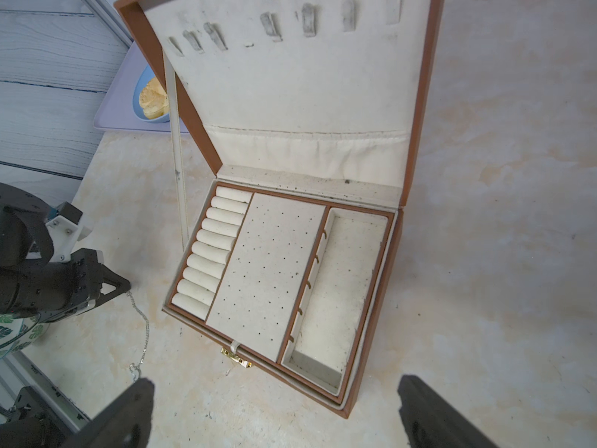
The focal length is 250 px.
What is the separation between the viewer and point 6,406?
34.9 centimetres

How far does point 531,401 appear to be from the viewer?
0.681ft

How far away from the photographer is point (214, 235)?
28.0 cm

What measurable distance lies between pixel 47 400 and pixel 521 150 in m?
0.690

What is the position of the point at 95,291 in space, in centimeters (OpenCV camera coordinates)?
(-25.0, 7.7, 28.0)

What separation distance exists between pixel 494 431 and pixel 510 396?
2.9 centimetres

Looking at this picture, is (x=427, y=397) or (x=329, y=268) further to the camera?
(x=329, y=268)

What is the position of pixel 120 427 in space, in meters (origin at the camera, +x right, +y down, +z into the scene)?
(-0.051, 0.054, 0.064)

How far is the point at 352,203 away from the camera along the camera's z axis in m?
0.241

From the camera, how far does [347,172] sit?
0.806ft

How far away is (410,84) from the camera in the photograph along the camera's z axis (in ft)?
0.558

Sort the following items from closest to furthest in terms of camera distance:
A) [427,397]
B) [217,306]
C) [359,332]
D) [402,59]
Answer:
[427,397]
[402,59]
[359,332]
[217,306]

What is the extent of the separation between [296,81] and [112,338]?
43.1 centimetres

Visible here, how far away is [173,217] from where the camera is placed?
399 mm

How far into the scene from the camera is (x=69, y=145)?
0.537 meters

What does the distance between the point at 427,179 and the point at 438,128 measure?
59 mm

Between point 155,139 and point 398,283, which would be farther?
point 155,139

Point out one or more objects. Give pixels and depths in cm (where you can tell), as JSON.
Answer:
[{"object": "brown jewelry box", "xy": [420, 116], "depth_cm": 17.6}, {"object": "thin pale jewelry chain", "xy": [146, 329]}]
